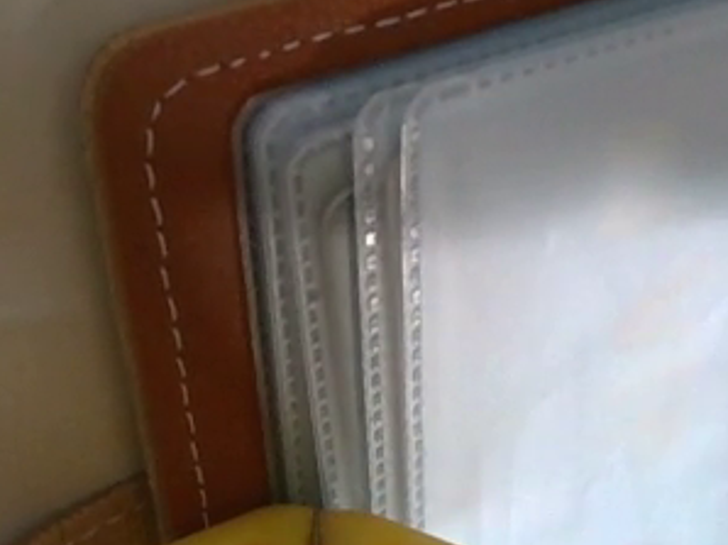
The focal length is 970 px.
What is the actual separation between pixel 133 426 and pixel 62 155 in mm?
27

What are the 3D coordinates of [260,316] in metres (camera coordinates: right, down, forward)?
(-0.009, 0.004, 0.080)

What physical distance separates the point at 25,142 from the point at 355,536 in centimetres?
4.3

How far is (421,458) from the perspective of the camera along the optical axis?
92 mm

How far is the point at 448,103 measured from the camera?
0.243 ft

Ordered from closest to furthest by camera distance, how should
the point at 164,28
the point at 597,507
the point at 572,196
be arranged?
the point at 164,28
the point at 572,196
the point at 597,507

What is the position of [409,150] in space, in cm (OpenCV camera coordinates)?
(0.3, -0.9, 7.4)

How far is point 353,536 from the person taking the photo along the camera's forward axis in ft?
0.275

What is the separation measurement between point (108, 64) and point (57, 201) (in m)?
0.012

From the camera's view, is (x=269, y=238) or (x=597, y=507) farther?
(x=597, y=507)

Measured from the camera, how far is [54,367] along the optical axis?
0.254ft

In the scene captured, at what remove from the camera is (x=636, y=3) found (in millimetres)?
85

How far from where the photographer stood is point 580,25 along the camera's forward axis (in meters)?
0.082

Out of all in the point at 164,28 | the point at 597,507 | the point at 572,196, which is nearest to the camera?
the point at 164,28

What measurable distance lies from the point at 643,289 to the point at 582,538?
33 millimetres

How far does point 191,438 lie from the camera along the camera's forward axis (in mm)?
83

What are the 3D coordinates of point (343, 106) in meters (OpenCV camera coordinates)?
(-0.002, -0.013, 0.072)

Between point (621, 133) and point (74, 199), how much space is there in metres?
0.048

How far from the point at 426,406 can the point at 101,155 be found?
3.8 cm

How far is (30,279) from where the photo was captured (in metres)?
0.073

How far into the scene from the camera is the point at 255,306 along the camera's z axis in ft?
0.260

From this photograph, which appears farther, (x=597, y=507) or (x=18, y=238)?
(x=597, y=507)
